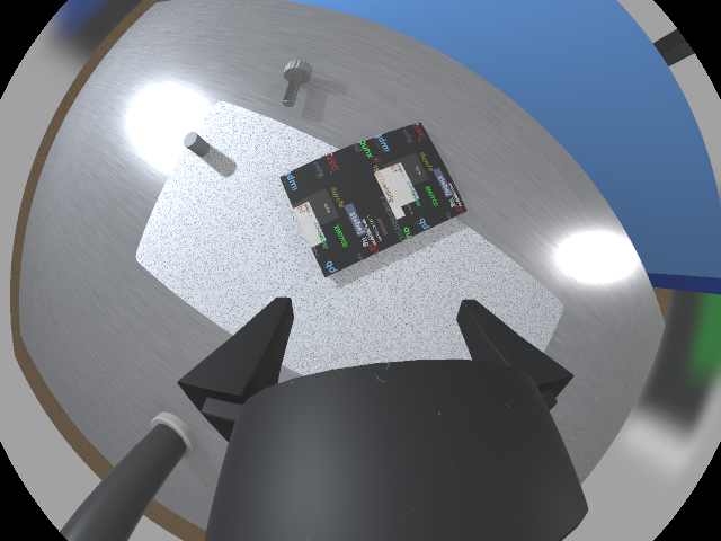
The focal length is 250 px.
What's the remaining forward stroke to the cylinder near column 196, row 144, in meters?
0.203 m
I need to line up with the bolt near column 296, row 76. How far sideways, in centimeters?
Left 9.0 cm
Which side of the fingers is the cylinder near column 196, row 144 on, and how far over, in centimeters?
Left 21.5 cm
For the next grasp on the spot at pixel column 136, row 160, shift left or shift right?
Left
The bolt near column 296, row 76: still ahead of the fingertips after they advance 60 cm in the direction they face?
No
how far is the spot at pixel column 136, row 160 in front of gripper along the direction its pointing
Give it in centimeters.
23.1 cm
